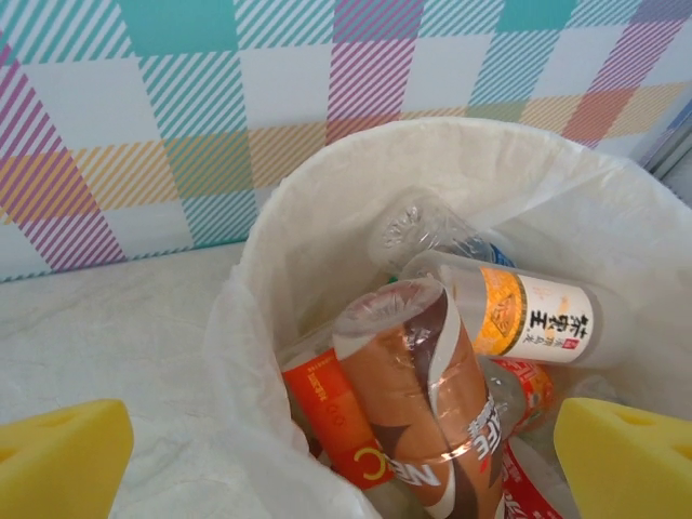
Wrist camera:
Query: gripper pushed 0.08 m where it points... still short of the bin @ x=582, y=215? Reply YES or NO.
Result: YES
Query: What left-right shift would put the TCP in line with the bin @ x=582, y=215? Use a full sentence.
Result: The left/right displacement of the bin @ x=582, y=215 relative to the tool tip is 0.156 m right.
